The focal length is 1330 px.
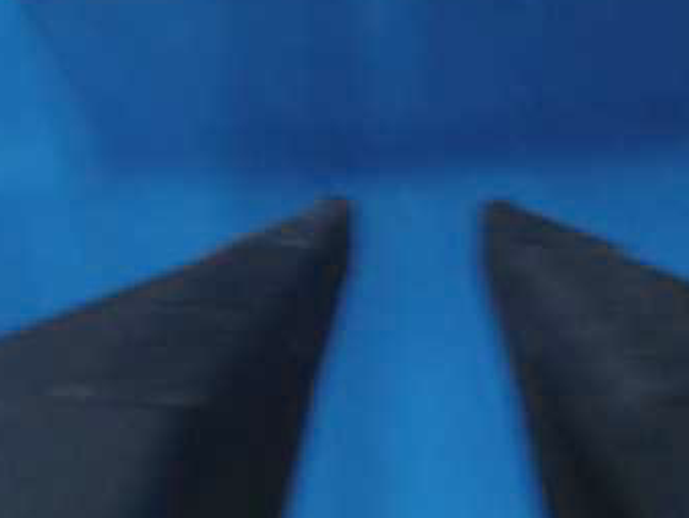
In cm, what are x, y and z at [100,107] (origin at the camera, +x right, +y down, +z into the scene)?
(-5.7, -3.6, 31.3)

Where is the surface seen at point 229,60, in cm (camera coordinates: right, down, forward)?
(-2.7, -4.7, 31.1)

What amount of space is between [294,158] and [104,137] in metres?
0.04

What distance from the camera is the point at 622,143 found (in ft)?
1.00

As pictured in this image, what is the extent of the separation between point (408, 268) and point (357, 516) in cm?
5.8

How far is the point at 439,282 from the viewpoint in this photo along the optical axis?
0.31 meters

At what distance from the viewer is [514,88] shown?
0.31 metres

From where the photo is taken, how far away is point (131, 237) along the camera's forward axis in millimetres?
312

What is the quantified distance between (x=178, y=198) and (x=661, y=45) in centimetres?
11.8

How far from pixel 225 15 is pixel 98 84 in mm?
34

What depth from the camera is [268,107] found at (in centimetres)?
31.0

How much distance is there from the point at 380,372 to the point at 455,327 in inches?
0.80

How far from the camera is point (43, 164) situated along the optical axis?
1.029 ft

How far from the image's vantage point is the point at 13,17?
0.32m

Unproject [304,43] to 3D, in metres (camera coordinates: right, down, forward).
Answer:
(-0.009, -0.051, 0.310)

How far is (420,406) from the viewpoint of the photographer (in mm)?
306

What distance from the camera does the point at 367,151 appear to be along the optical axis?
0.31m

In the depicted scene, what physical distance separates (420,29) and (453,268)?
5.6 cm
